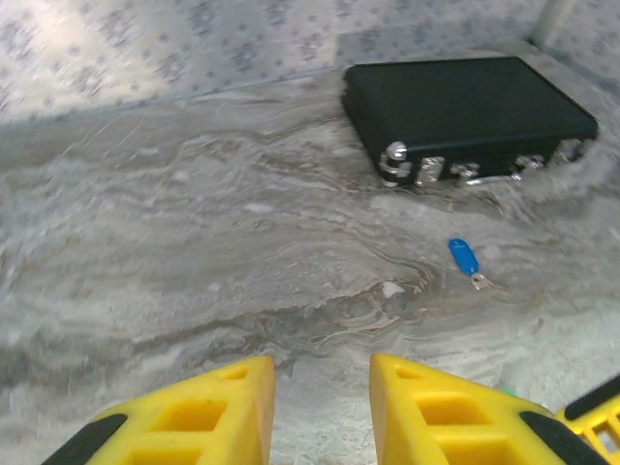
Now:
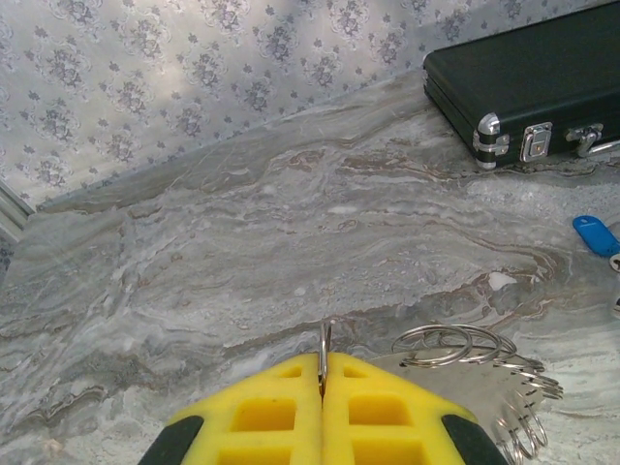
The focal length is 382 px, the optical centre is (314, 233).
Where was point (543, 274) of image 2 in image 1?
[424, 286]
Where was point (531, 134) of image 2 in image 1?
[427, 164]
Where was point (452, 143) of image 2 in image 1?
[361, 156]
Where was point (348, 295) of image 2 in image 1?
[261, 295]
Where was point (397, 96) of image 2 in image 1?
[314, 98]
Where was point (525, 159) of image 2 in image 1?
[419, 183]
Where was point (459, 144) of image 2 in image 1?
[366, 158]
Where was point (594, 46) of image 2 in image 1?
[478, 95]
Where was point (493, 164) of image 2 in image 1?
[394, 184]
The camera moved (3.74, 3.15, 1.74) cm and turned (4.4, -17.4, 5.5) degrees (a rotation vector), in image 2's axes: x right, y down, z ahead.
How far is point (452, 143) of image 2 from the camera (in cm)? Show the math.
Same point in image 1: (361, 156)
Lens distortion: small
With the camera's turn undone = (361, 156) rotated by (-4.4, 17.4, -5.5) degrees = (479, 171)
Disparity in y = 171 - 143 = 28 px
Pixels from centre = 171 - 233 = -62 px
Depth = (focal length × move down - pixels from centre × move ahead) / disparity = (382 × 3.15 - (-62) × 1.74) / 28 = (1203.3 - (-107.88)) / 28 = 1311.18 / 28 = 46.8 cm
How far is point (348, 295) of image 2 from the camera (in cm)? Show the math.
Same point in image 1: (261, 295)
Lens distortion: small
With the camera's turn undone = (261, 295) rotated by (-4.4, 17.4, -5.5) degrees = (386, 326)
Disparity in x = 386 - 348 = 38 px
Pixels from centre = 386 - 314 = 72 px
Depth = (focal length × move right - pixels from centre × move ahead) / disparity = (382 × 3.74 - 72 × 1.74) / 38 = (1428.68 - 125.28) / 38 = 1303.4 / 38 = 34.3 cm
